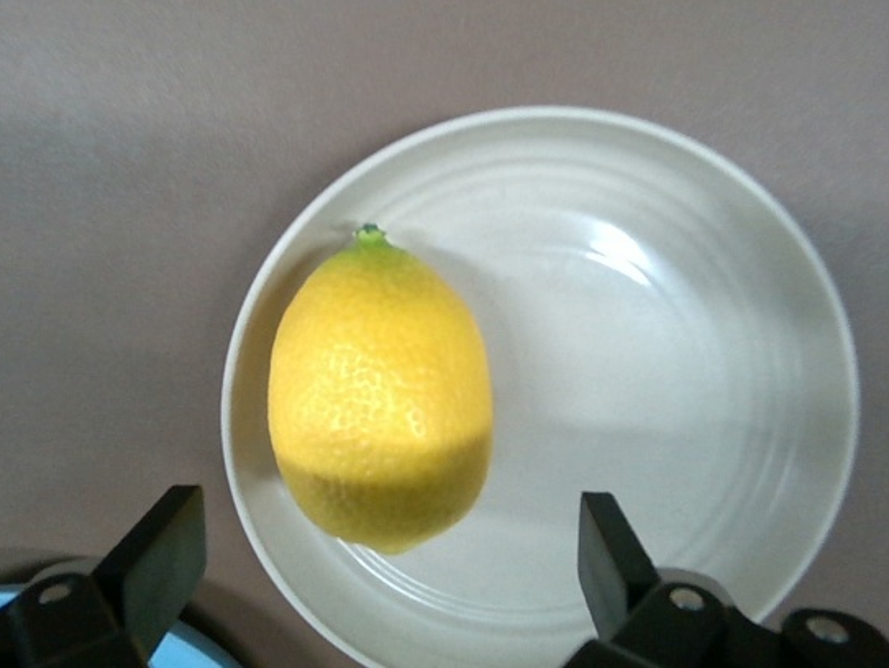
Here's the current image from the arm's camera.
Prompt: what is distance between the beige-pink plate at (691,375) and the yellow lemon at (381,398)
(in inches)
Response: approximately 4.5 inches

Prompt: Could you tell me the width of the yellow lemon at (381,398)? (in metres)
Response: approximately 0.071 metres

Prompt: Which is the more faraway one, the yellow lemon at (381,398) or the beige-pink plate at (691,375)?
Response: the beige-pink plate

